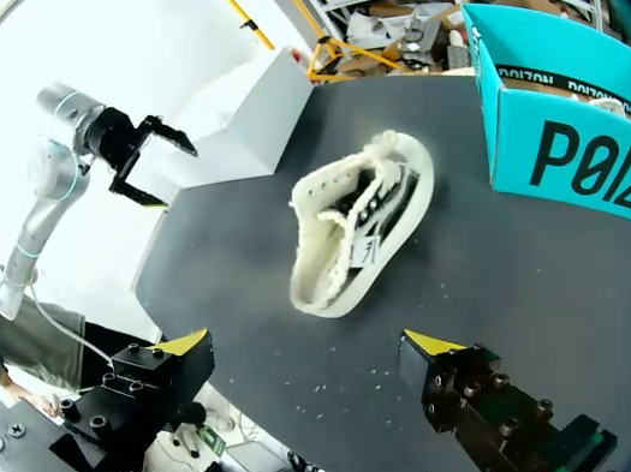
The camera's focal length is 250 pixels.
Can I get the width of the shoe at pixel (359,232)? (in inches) It's about 5.6 inches across.
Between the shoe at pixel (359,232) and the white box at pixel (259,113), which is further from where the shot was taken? The white box is the farther one.
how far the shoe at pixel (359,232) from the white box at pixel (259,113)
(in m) They're about 0.328 metres apart.
